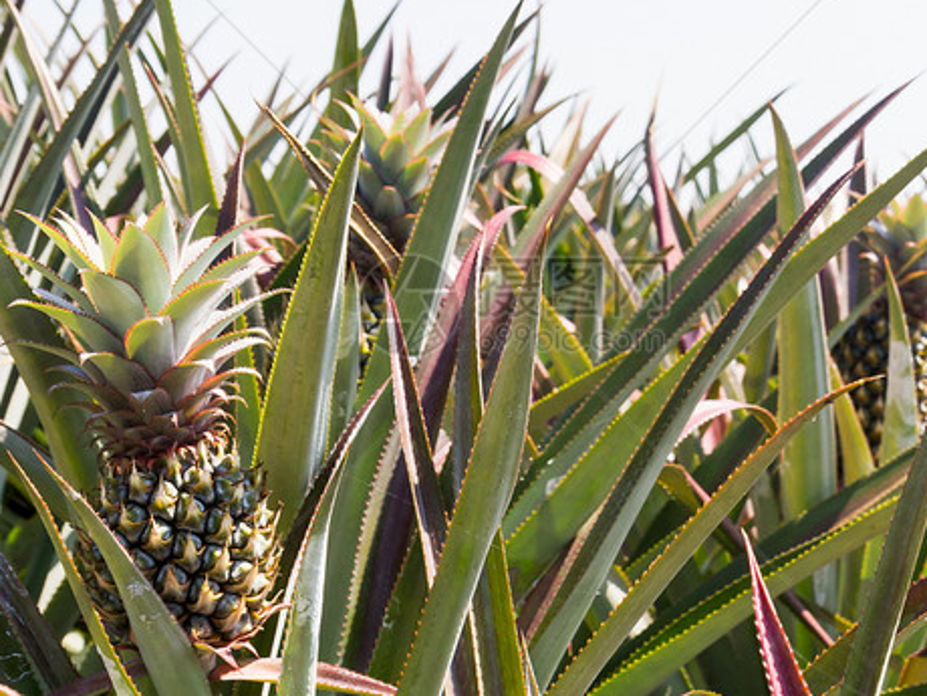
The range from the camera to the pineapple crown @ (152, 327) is 87.2 cm.
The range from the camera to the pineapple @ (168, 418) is 90.3 cm.
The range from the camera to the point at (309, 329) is 90.7 cm.
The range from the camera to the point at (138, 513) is 87.3 cm.
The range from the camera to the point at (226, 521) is 87.6 cm.
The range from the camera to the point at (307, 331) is 90.6 cm.
